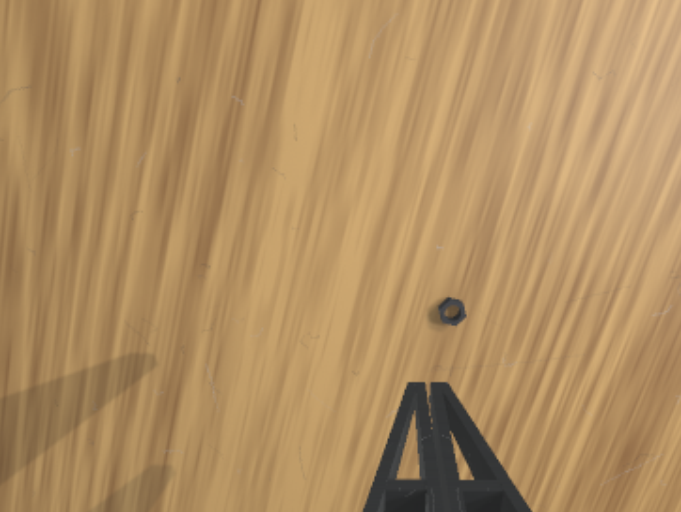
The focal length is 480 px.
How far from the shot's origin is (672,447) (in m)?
0.19

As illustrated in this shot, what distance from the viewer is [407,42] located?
0.569 feet

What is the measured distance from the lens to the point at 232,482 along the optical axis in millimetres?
205

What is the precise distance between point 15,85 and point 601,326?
0.772ft

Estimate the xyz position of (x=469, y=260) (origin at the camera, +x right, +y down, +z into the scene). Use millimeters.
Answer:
(51, 2, 185)

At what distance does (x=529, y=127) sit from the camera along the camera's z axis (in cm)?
17.6

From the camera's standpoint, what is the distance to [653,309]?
0.18m

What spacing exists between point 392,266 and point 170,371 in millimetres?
99

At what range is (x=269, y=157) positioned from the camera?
18.2 centimetres

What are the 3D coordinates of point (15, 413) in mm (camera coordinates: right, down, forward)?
(-131, 65, 204)

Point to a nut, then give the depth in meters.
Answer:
(454,319), 0.186 meters

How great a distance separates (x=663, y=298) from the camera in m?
0.18

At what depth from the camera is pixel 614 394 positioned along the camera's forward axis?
0.626 feet
